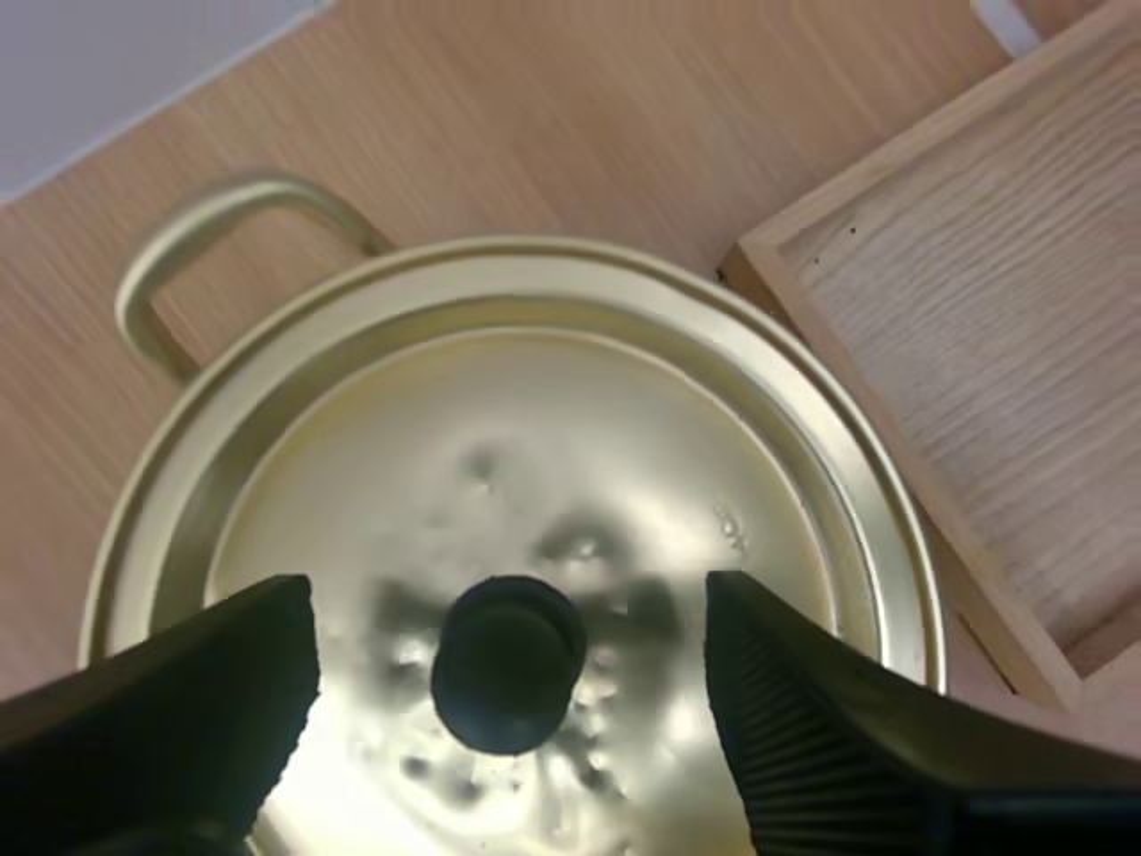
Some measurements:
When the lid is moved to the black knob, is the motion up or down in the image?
Down.
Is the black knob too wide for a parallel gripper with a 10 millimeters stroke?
Yes.
